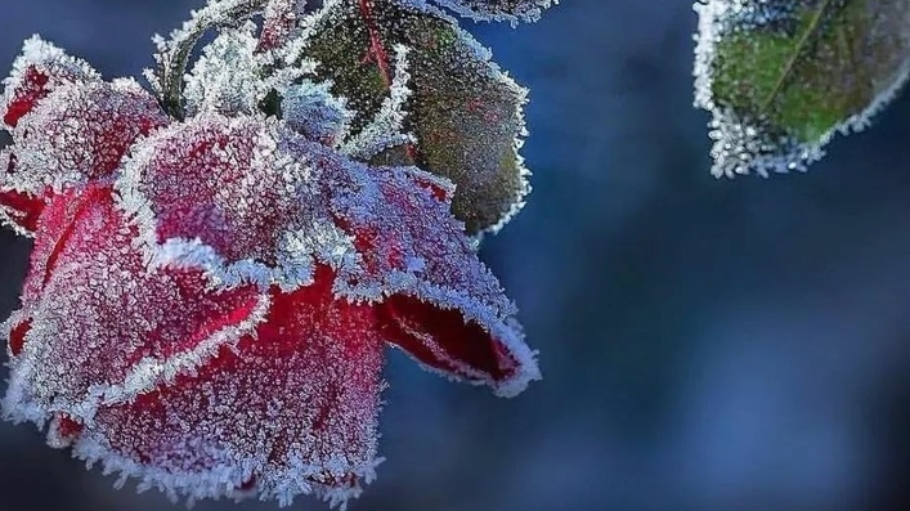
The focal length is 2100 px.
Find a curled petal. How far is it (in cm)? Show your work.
Position in the image: (258, 409)
Edges: (86, 460), (379, 364)
Span in pixels = sqrt((379 - 86)^2 + (460 - 364)^2) = 308 px
Actual span: about 3.0 cm
Depth = focal length * actual span / span in pixels = 2100 * 3.0 / 308 = 20.5 cm
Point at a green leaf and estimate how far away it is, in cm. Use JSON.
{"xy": [439, 97], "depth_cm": 22.6}
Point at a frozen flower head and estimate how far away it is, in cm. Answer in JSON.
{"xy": [224, 278], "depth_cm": 19.2}
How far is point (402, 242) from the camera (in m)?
0.201
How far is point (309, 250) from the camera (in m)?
0.195
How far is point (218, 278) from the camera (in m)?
0.192
